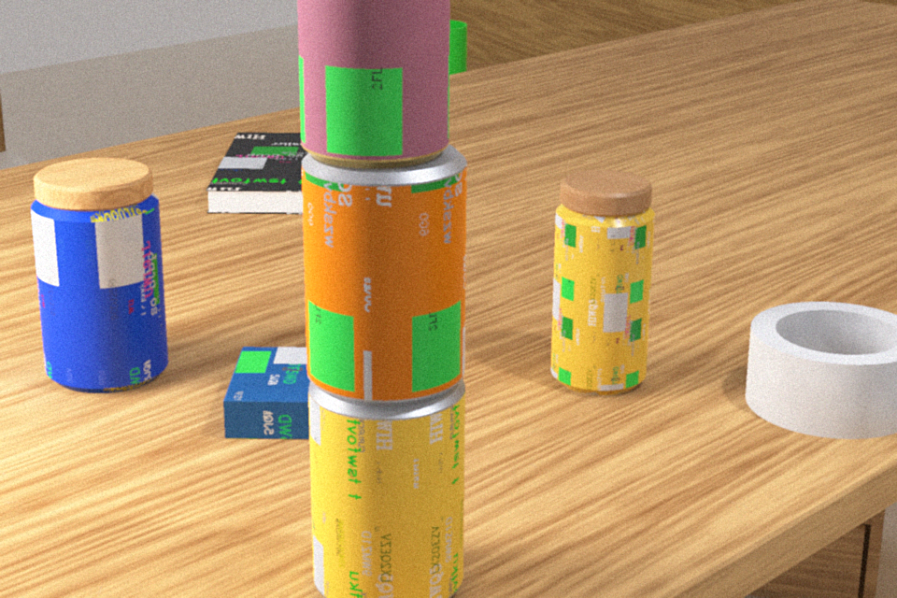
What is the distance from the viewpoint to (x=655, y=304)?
1168 mm

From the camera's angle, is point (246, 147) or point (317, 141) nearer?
point (317, 141)

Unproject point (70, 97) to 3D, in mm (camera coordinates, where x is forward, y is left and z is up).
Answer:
(5683, 1340, 714)

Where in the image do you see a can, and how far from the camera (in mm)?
(385, 279), 701 mm

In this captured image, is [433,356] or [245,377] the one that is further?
[245,377]

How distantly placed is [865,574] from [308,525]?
180.2cm

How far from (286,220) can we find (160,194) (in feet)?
0.460

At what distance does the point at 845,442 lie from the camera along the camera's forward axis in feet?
3.118

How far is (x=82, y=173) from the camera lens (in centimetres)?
99.2

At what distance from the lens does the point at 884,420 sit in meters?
0.955

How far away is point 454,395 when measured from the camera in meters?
0.744

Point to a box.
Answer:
(268,395)

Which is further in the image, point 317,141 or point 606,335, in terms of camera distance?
point 606,335

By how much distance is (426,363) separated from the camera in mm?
720

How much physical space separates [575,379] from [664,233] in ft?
1.144

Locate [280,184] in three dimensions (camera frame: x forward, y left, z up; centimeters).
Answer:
(137.9, 14.4, 9.8)

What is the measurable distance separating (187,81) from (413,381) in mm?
5365

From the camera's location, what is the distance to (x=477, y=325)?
112.5 centimetres

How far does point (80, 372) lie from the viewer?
1.000 m
